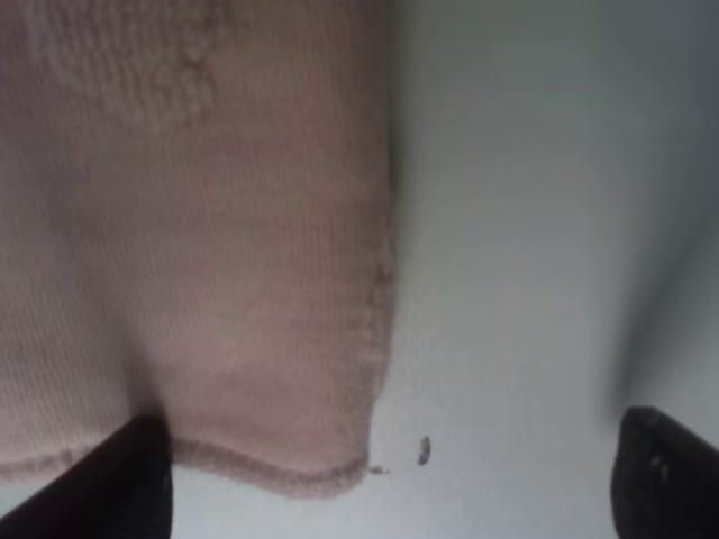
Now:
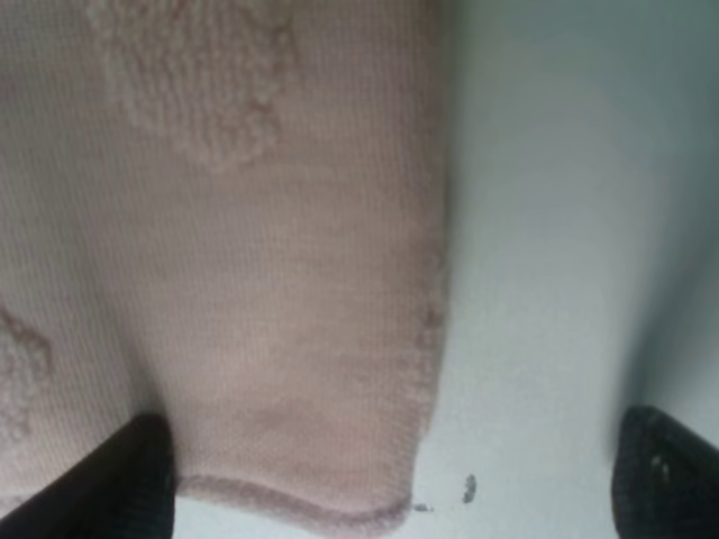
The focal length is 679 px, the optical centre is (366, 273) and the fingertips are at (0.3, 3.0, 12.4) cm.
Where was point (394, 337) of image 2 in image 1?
[344, 298]
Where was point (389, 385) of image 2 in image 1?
[341, 346]
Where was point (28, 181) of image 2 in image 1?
out of view
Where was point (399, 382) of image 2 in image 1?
[351, 342]
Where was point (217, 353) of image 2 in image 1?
[164, 318]
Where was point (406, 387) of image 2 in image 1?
[358, 348]
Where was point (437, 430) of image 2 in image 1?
[392, 392]
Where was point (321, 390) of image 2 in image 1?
[273, 353]
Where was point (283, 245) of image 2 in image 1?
[225, 207]
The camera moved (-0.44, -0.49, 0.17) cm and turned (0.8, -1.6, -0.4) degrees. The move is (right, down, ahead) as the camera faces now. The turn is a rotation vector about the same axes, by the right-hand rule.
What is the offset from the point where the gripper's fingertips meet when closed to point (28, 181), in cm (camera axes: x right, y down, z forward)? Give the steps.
Same point in image 1: out of view, so can't triangulate
Depth by eye ≈ 10.5 cm
Right of the camera = (x − centre x) × depth / focal length = (28 − 366) × 10.5 / 679 = -5.2 cm
Down from the camera = (y − centre y) × depth / focal length = (181 − 273) × 10.5 / 679 = -1.4 cm
From the fingertips = (right, down, depth) − fingertips = (-5.2, -1.4, 10.5) − (0.3, 3.0, 12.4) = (-5.5, -4.4, -1.9) cm
Between the fingers? no
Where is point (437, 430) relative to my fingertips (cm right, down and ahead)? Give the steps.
Same point in image 1: (392, 392)
Lens distortion: small
Without the rotation = (392, 392) rotated by (-0.8, 1.6, 0.4) degrees = (410, 402)
Shift in y = 402 − 430 = -28 px
Pixels from centre = 402 − 273 = 129 px
Depth = (focal length × move down − pixels from centre × move ahead) / shift = (679 × (-0.49) − 129 × 0.17) / (-28) = (-332.71 − 21.93) / (-28) = -354.64 / (-28) = 12.7 cm
Right of the camera = (x − centre x) × depth / focal length = (437 − 366) × 12.7 / 679 = 1.3 cm
Down from the camera = (y − centre y) × depth / focal length = (430 − 273) × 12.7 / 679 = 2.9 cm
From the fingertips = (right, down, depth) − fingertips = (1.3, 2.9, 12.7) − (0.3, 3.0, 12.4) = (1.0, -0.1, 0.3) cm
Between the fingers? yes
